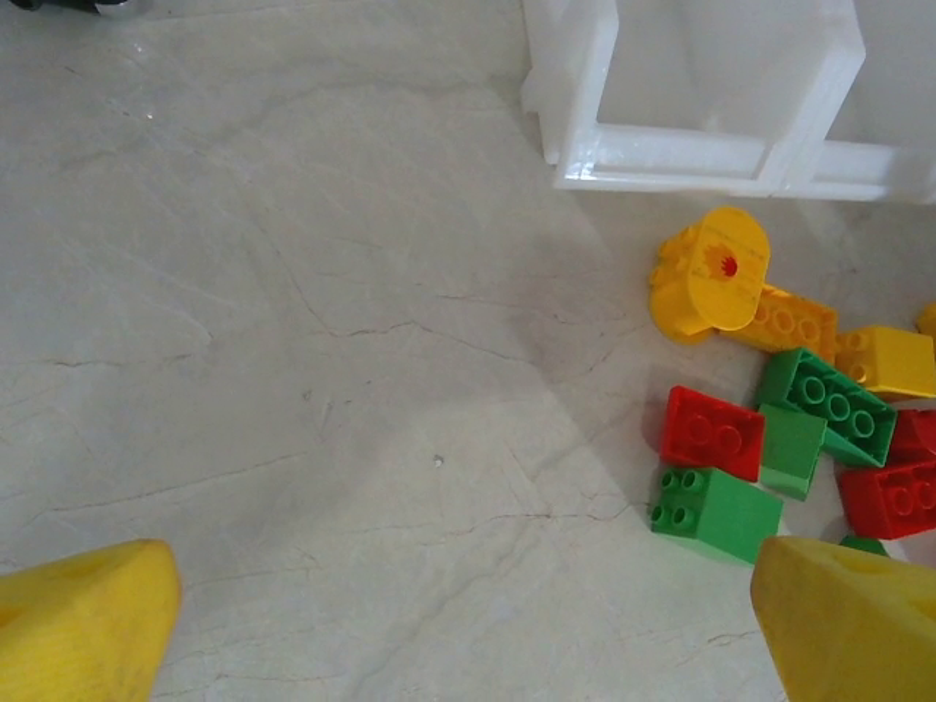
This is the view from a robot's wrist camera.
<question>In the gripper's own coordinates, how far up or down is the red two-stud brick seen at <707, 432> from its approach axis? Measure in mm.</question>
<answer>down by 71</answer>
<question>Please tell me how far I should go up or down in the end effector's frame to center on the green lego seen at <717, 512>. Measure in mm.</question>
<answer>down by 91</answer>
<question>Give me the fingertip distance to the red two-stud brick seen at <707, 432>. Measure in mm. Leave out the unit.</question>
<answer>196</answer>
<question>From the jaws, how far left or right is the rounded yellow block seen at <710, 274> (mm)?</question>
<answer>right by 114</answer>
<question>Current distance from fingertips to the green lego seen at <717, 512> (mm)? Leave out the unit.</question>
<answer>182</answer>
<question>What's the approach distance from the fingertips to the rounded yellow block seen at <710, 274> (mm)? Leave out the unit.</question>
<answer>183</answer>
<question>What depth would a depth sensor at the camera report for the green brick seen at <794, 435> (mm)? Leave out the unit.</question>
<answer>264</answer>
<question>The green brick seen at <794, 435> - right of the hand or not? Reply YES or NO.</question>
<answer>YES</answer>
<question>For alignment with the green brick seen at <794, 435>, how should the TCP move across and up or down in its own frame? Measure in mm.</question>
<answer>right by 155, down by 78</answer>
